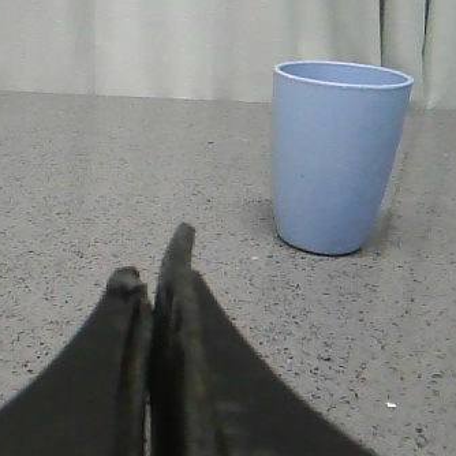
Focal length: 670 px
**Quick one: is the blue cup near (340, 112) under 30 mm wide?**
no

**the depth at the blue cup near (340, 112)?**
Around 360 mm.

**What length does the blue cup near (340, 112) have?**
Looks like 123 mm.

